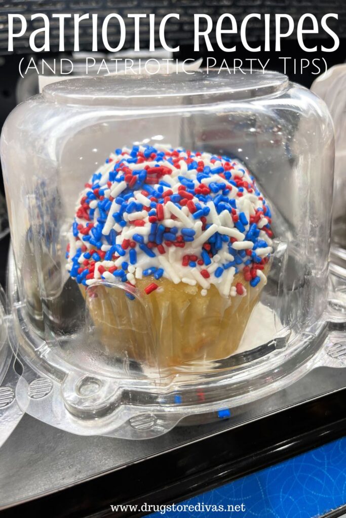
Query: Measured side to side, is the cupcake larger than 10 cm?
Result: no
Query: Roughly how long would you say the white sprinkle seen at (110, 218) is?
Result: I'd put the white sprinkle seen at (110, 218) at 1.3 cm.
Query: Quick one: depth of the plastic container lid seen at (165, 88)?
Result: It's roughly 26.4 cm from the lens.
